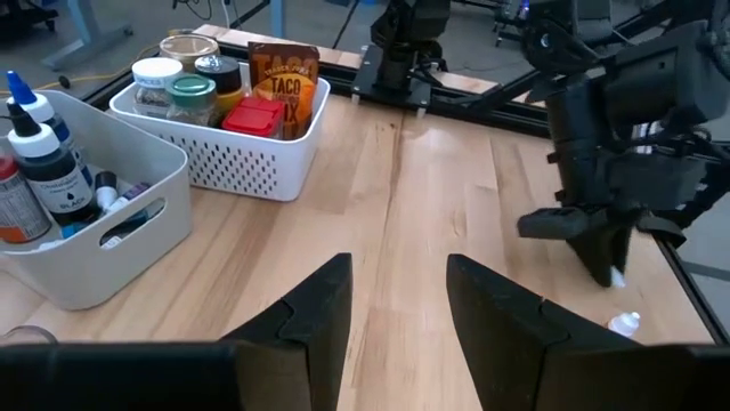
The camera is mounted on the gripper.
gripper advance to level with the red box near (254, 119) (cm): 27
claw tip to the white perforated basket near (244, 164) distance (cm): 29
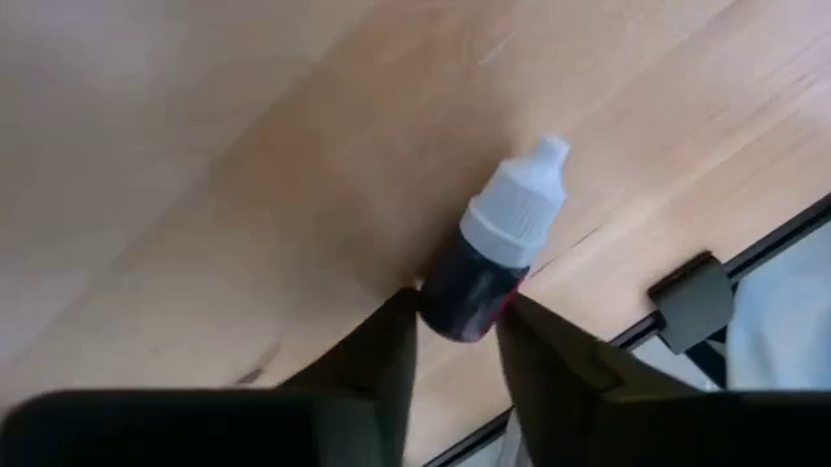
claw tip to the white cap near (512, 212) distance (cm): 4
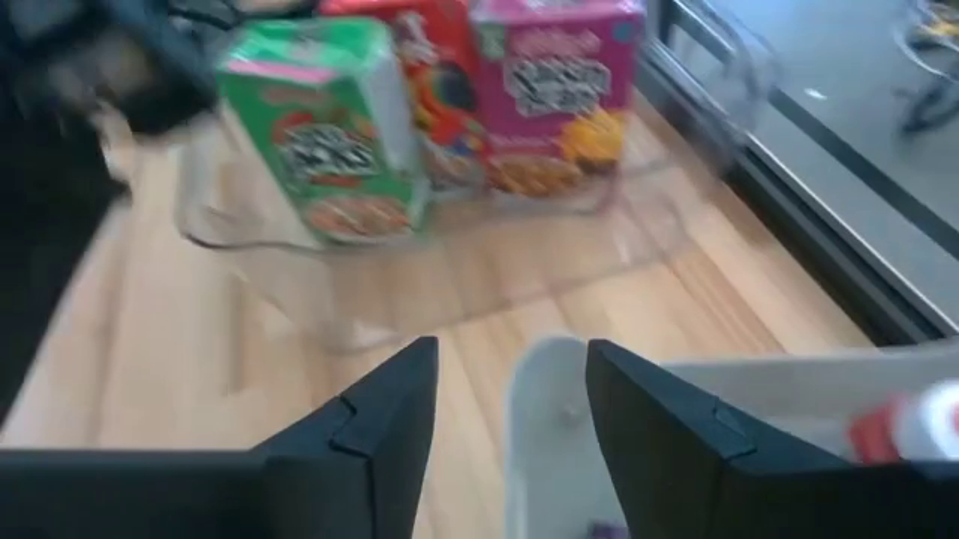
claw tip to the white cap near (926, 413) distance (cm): 11
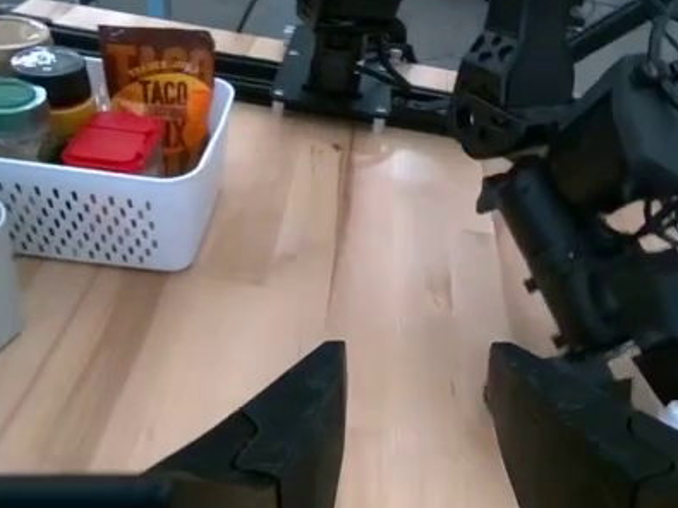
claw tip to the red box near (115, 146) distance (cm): 31
